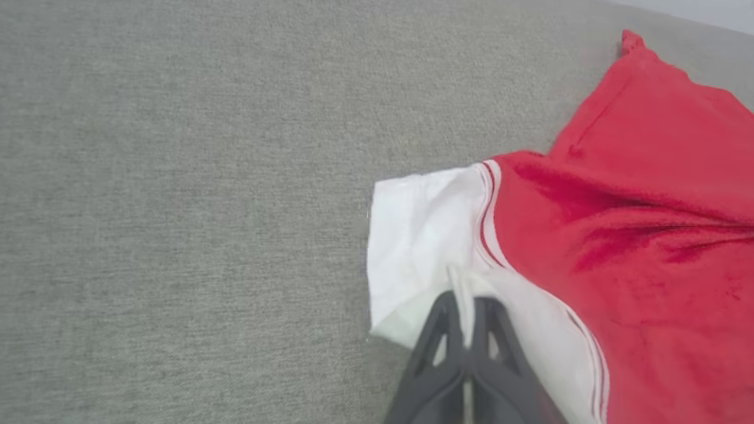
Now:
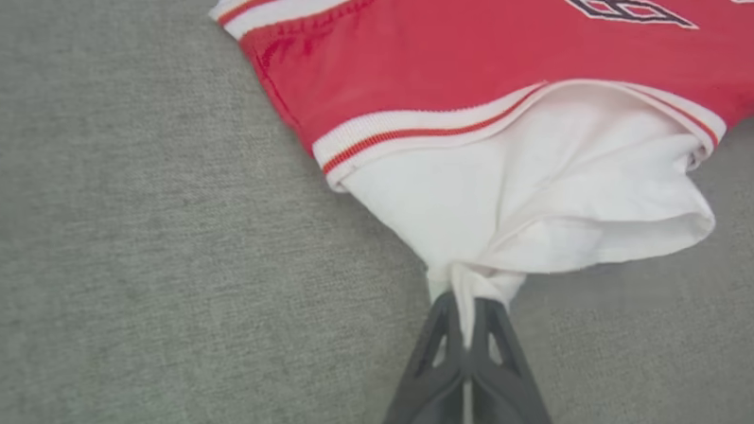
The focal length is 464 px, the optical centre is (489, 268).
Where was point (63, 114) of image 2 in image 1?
[63, 278]
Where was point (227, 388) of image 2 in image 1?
out of view
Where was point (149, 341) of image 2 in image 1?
out of view
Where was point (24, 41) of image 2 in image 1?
[39, 203]
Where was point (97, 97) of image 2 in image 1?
[98, 263]
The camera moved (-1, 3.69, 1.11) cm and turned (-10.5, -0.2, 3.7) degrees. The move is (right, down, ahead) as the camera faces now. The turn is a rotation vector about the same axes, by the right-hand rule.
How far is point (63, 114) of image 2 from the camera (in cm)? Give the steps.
In image 1: (63, 278)
Lens distortion: too large to triangulate
Depth by eye ≈ 15.3 cm
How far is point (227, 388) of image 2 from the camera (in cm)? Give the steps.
In image 1: out of view, so can't triangulate
Depth by eye ≈ 14.3 cm
